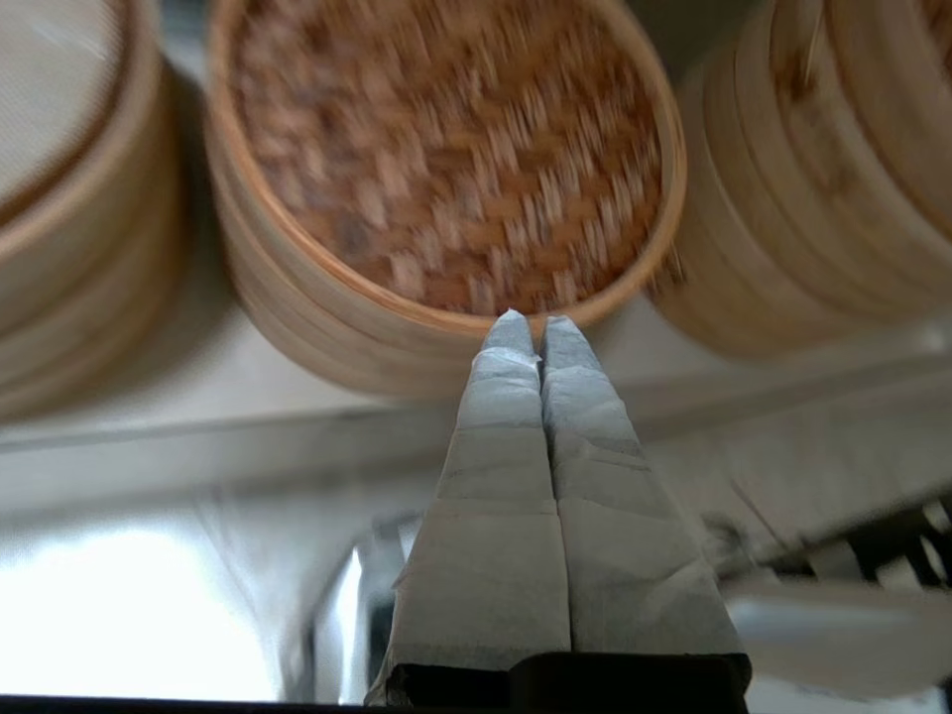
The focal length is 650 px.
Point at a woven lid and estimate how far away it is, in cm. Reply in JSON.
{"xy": [448, 115], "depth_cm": 34.7}
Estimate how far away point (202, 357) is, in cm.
43.5
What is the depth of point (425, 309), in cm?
32.0
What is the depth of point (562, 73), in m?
0.376
